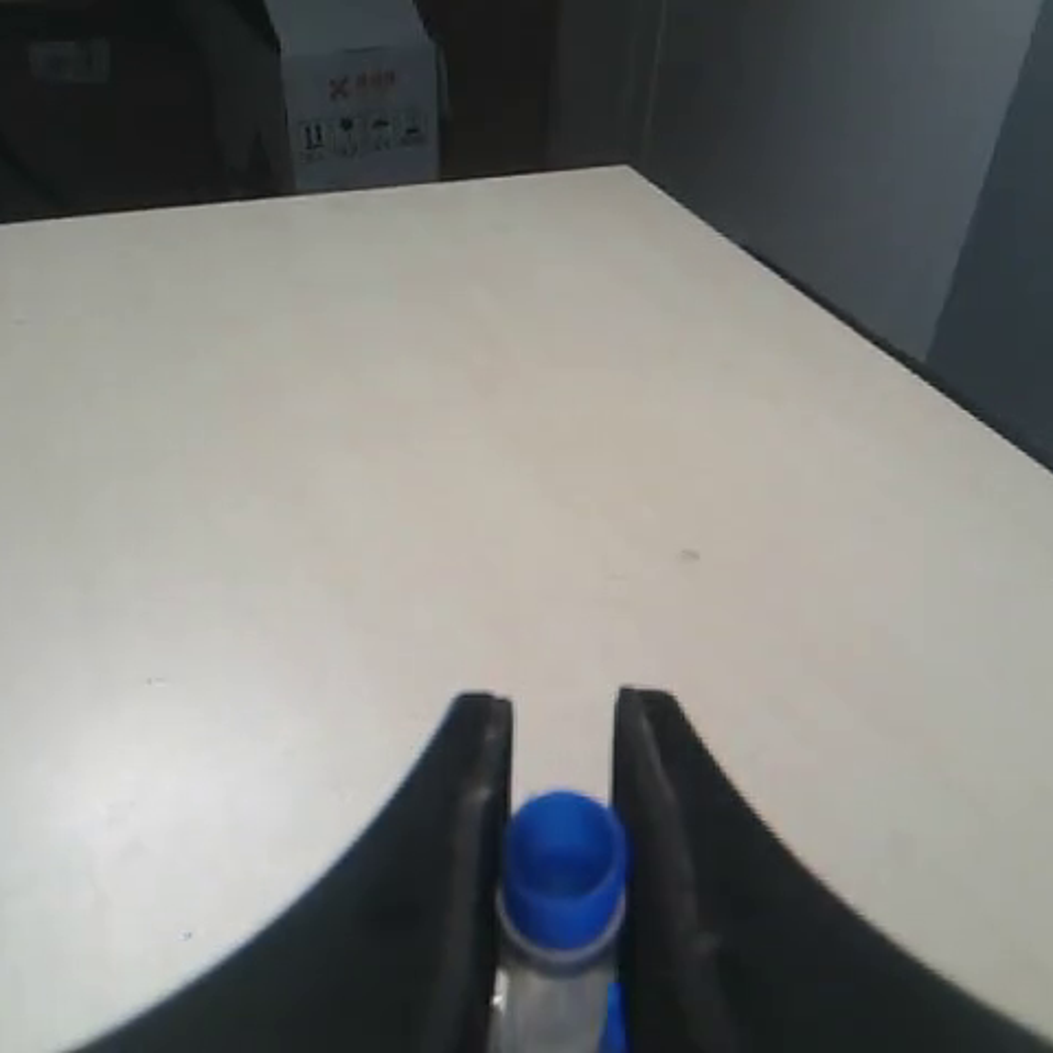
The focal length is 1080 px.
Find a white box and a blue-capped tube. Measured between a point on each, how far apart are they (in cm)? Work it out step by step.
White box: pixel (358, 91), depth ≈ 138.4 cm
Blue-capped tube: pixel (567, 863), depth ≈ 9.9 cm
Difference across the image ≈ 59.5 cm
Depth difference = 138.4 - 9.9 = 128.5 cm
Total distance = √(difference across the image² + depth difference²) = √(59.5² + 128.5²) = 141.6 cm
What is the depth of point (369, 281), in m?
0.610
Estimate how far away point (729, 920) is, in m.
0.074
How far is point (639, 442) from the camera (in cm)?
50.3
